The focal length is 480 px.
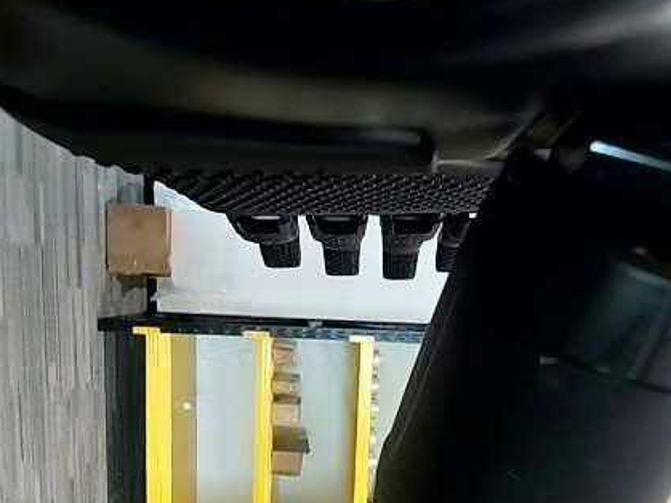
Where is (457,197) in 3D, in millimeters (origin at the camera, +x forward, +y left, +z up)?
(82, -21, 9)

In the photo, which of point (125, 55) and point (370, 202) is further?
point (370, 202)

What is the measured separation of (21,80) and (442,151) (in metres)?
0.050

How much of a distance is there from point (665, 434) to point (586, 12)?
0.050 metres

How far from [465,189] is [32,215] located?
154.4cm

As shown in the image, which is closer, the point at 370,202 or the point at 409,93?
the point at 409,93

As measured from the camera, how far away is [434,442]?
6.6 cm

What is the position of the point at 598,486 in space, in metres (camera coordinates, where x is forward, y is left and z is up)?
(0.058, -0.035, -0.031)

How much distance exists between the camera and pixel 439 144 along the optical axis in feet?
0.204

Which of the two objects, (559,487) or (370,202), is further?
(370,202)

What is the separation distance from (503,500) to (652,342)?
2.9 centimetres

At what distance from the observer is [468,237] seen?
0.218 ft

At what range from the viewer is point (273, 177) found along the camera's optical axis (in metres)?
0.080

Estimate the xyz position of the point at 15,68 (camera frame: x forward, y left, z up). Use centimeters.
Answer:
(6.0, 3.5, 2.0)

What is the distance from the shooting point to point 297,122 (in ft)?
0.202

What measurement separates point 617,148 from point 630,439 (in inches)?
1.42

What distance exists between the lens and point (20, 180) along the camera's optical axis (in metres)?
1.338

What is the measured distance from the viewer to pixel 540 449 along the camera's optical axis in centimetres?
5.9

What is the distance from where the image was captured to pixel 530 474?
60mm

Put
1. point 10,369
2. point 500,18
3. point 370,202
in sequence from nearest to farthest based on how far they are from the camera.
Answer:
point 500,18 < point 370,202 < point 10,369

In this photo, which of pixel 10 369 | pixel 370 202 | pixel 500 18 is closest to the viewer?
pixel 500 18

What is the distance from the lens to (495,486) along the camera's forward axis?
6.1 cm
